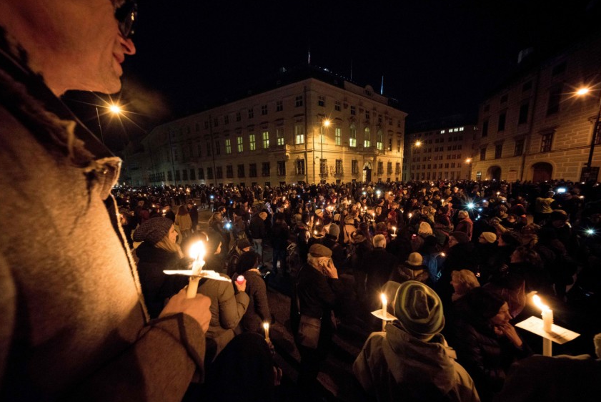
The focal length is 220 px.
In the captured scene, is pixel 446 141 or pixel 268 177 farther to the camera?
pixel 446 141

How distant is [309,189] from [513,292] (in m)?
17.7

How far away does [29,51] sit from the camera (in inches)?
26.4

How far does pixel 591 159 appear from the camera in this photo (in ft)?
49.2

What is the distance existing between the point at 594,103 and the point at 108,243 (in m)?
27.2

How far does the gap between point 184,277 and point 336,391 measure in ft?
8.47

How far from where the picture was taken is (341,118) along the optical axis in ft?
99.1

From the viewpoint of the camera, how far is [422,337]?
176 cm

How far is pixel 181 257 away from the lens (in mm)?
3291

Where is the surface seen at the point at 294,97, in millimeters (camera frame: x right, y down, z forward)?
(-815, -12980, 27585)

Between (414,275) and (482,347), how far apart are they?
49.6 inches

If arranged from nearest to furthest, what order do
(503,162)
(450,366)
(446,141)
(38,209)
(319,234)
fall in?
(38,209), (450,366), (319,234), (503,162), (446,141)

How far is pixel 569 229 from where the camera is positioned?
202 inches

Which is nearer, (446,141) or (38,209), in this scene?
(38,209)

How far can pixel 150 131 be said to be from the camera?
4967cm

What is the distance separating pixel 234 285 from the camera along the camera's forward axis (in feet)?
10.0

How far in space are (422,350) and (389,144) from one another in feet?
136

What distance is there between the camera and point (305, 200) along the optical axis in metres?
15.3

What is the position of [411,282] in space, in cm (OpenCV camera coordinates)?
(98, 72, 195)

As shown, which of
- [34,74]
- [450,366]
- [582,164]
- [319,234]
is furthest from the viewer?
[582,164]

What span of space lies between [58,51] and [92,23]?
0.85ft

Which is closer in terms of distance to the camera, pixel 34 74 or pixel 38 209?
pixel 38 209

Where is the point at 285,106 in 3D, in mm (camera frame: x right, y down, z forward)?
(-1942, -12251, 28372)
